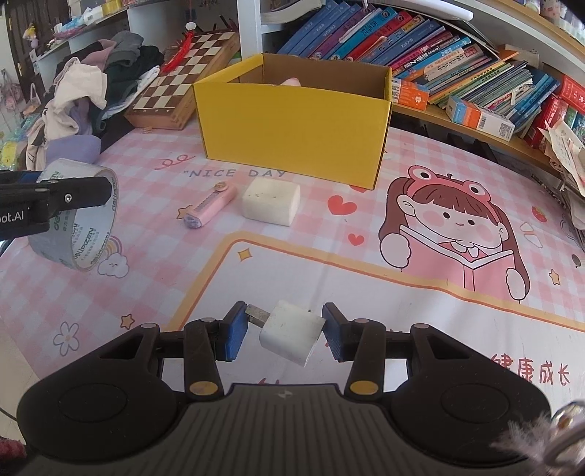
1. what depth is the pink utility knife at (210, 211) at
Close to 28.9 centimeters.
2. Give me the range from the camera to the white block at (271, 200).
Roughly 27.1 centimeters.
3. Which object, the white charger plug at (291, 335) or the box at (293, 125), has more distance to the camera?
I'd go with the box.
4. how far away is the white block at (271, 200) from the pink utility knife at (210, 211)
Roughly 7.0 centimeters in a straight line.
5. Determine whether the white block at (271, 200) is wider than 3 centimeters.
yes
